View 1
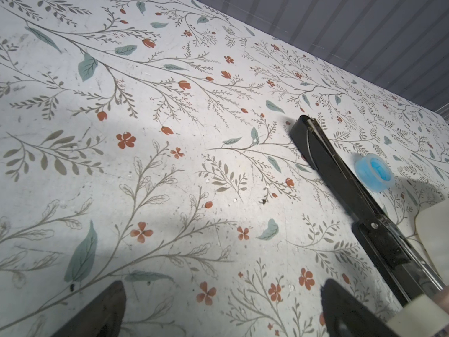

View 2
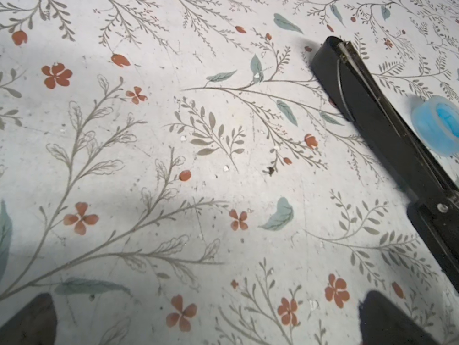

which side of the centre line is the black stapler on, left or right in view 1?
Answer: right
